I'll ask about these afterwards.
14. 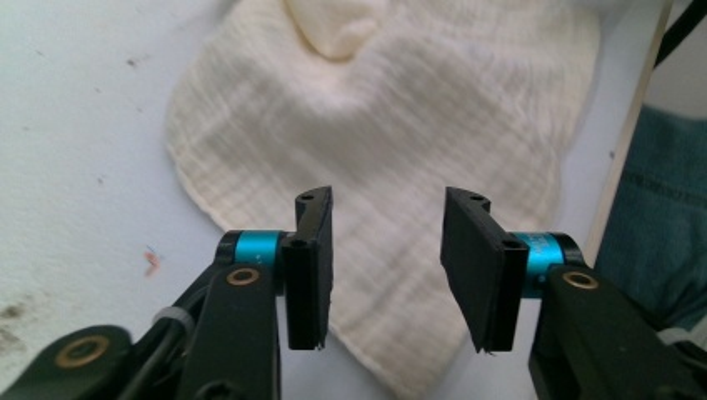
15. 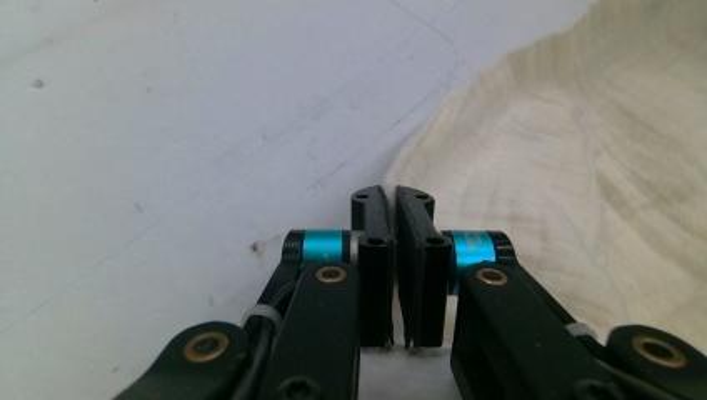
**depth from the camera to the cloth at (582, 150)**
Its depth is about 18.2 centimeters.

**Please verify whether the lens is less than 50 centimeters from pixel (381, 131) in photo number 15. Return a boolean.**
True

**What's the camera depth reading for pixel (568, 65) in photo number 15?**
Depth: 20.7 centimeters.

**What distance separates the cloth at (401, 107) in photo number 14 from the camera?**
Somewhere near 17.2 centimeters.

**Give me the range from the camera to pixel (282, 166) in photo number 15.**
It's roughly 17.3 centimeters from the lens.

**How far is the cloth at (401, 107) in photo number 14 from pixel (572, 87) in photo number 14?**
About 11.9 centimeters, straight-line.

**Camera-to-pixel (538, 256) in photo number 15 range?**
About 14.3 centimeters.

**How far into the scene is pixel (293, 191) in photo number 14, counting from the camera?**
Its depth is about 16.8 centimeters.

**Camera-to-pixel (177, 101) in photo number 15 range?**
Its depth is about 18.9 centimeters.

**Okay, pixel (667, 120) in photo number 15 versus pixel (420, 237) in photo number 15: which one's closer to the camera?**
Pixel (420, 237) in photo number 15 is closest.

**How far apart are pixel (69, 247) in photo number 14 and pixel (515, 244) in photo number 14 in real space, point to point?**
Best guess: 17.0 centimeters.

